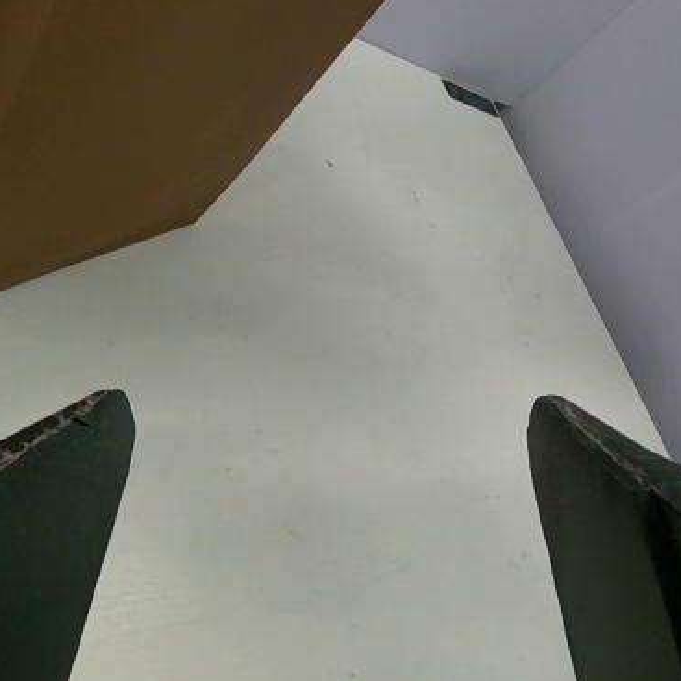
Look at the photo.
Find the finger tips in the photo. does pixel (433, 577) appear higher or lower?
Lower
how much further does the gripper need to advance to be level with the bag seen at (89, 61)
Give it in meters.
0.179 m
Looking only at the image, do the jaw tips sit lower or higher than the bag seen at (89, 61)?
Lower
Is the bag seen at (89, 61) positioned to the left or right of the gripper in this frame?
Left
